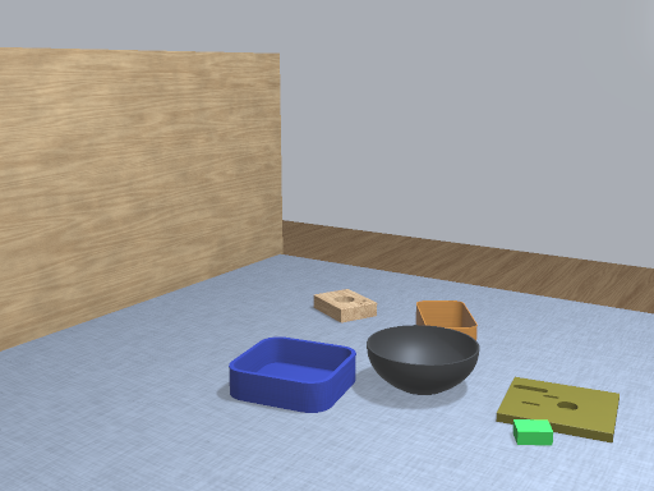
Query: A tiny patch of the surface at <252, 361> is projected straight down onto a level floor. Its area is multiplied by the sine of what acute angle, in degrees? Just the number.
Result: 0
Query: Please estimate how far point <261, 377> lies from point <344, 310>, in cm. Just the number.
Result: 38.8
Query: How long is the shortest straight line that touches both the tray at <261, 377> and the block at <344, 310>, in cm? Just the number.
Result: 22.3
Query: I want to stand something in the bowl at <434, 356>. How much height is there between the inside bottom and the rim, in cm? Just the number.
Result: 6.5
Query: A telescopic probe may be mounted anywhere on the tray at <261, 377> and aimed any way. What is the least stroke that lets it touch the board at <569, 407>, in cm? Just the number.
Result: 23.0
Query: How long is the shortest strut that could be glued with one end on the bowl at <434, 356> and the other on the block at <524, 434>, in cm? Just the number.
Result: 10.9
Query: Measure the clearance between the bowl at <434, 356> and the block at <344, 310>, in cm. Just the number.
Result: 23.1
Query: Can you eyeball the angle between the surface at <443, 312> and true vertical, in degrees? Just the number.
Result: 0
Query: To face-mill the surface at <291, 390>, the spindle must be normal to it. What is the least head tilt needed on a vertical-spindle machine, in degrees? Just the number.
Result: 90
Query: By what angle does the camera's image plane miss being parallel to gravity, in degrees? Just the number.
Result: 13
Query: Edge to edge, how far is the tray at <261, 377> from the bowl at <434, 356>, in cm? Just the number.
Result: 1.9
